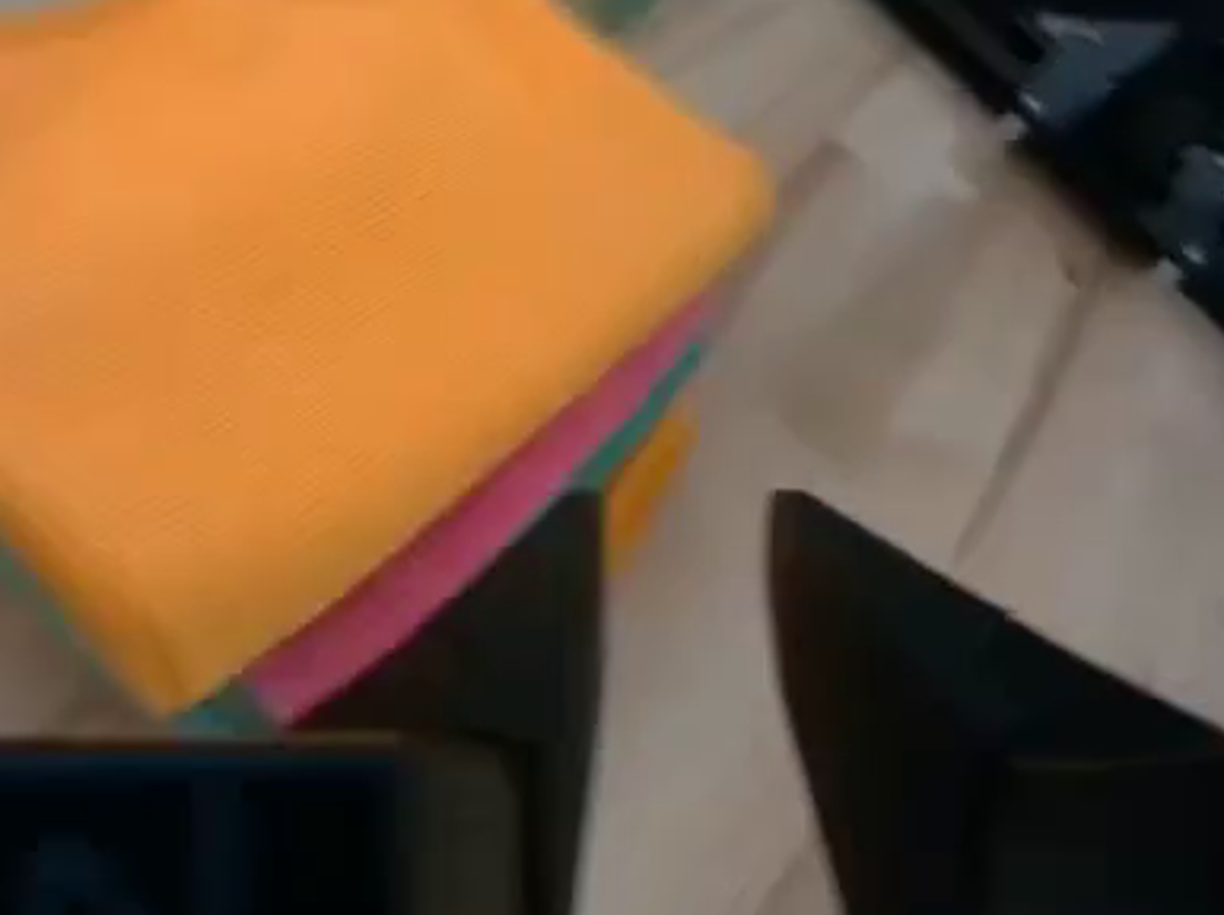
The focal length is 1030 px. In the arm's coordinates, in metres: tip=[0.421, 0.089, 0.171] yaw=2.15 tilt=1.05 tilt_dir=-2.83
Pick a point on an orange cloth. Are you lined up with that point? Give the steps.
Orange cloth: pixel (220, 233)
Where the gripper would land if lowered vertically: (334, 858)
Offset right in the picture: about -0.059 m
Offset up in the picture: about 0.098 m
Picture right, in the arm's axes = (cos(yaw), sin(yaw)) = (cos(2.15), sin(2.15)) = (-0.547, 0.837)
Picture up, in the arm's axes = (-sin(yaw), cos(yaw)) = (-0.837, -0.547)
Move = offset right * picture right + offset up * picture up = -0.059 * (-0.547, 0.837) + 0.098 * (-0.837, -0.547) = (-0.050, -0.103) m
Target = tip + move = (0.421, 0.089) + (-0.050, -0.103) = (0.371, -0.014) m
Length of the move = sqrt((-0.050)^2 + (-0.103)^2) = 0.114 m
Lined up (within 0.02 m)? 0.114 >= 0.02, so no
